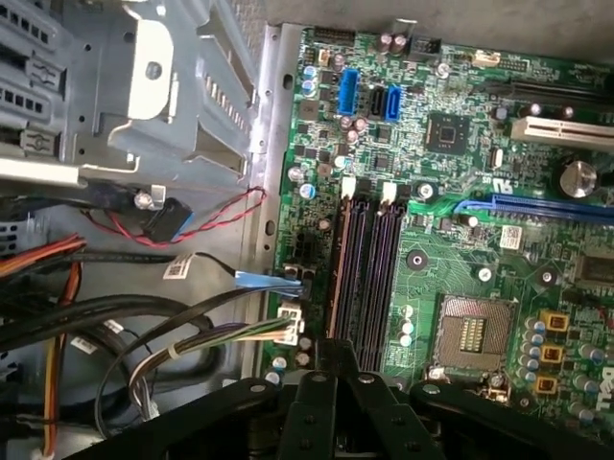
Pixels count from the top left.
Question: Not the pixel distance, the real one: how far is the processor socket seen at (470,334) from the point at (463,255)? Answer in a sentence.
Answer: In the real scene, the processor socket seen at (470,334) and the point at (463,255) are separated by 1.8 inches, point to point.

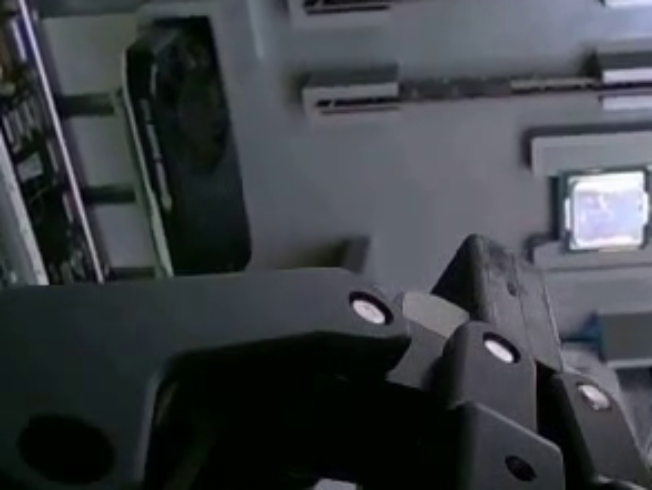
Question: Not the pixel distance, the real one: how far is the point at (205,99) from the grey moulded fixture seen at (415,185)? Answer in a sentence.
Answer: In the real scene, the point at (205,99) and the grey moulded fixture seen at (415,185) are separated by 3.7 inches, point to point.

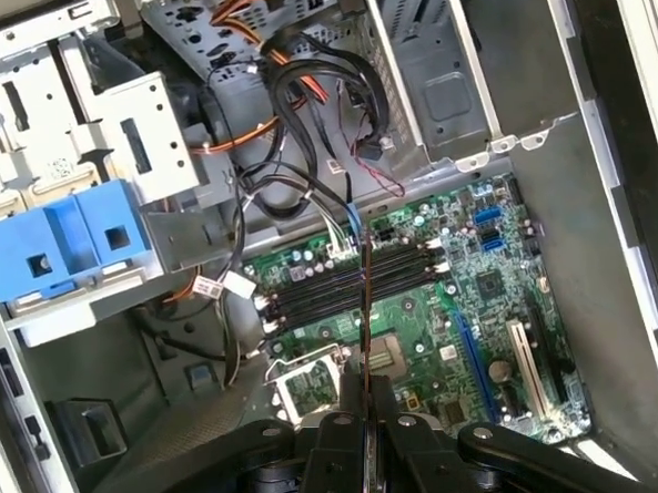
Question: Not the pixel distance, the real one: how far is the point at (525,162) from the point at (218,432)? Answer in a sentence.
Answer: In the real scene, the point at (525,162) and the point at (218,432) are separated by 11.7 inches, point to point.

